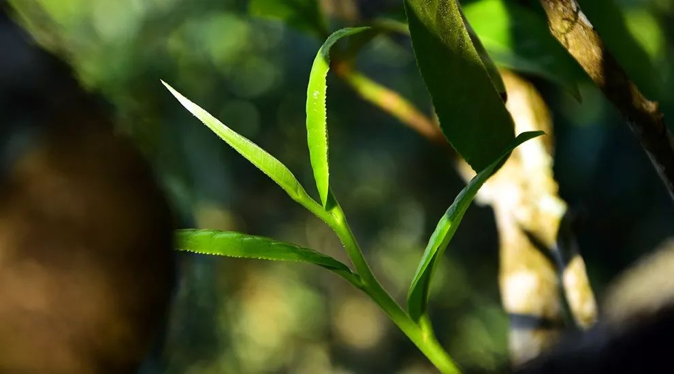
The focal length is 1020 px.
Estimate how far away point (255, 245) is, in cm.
24.1
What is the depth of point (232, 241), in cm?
24.2
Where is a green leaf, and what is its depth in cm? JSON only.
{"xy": [449, 230], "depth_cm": 23.7}
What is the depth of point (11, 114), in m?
0.207
